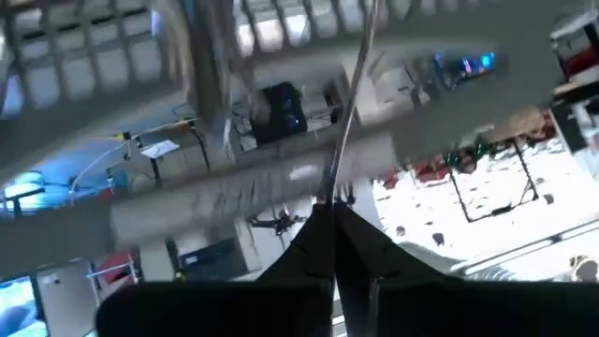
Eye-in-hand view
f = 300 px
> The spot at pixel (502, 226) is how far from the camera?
Approx. 328 cm.
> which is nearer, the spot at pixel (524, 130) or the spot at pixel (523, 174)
The spot at pixel (524, 130).
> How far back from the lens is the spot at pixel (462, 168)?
Approx. 342 cm.
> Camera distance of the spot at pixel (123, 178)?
Approx. 351 cm.
